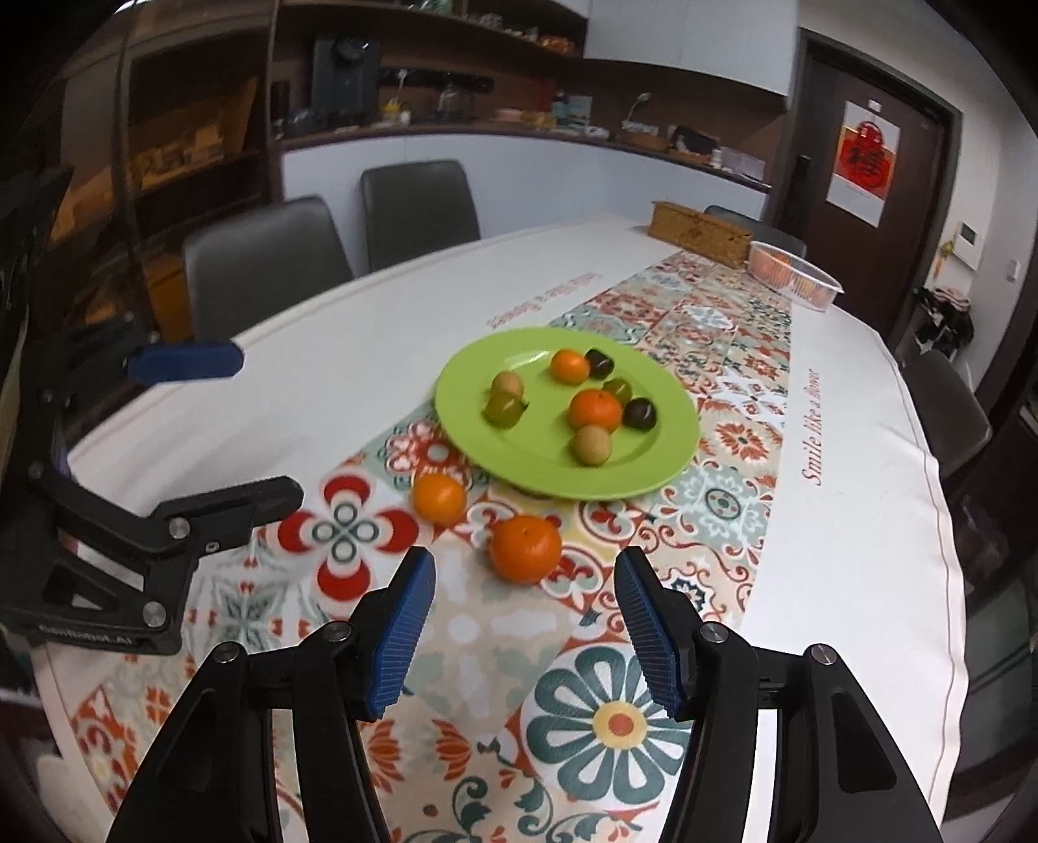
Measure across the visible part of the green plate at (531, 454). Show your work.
Real size ≈ 21.4 cm
Edges: (437, 387), (698, 439)
Apparent size = √((698 − 437)² + (439 − 387)²) = 266 px
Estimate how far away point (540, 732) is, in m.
0.162
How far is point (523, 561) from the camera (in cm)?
20.5
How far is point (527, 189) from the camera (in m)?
1.392
